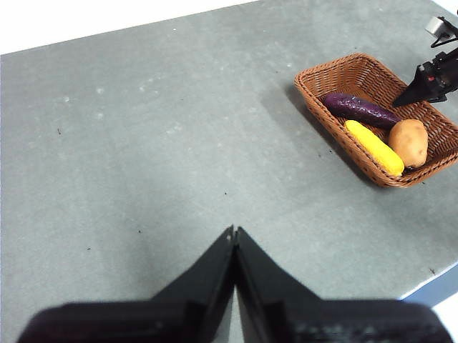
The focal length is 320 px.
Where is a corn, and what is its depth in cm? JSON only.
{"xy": [373, 146], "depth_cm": 53.2}
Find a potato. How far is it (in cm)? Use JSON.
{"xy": [408, 141], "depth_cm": 53.0}
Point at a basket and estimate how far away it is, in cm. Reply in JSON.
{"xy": [315, 107], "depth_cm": 56.8}
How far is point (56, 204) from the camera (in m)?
0.496
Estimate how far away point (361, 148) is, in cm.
52.0
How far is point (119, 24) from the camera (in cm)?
76.2
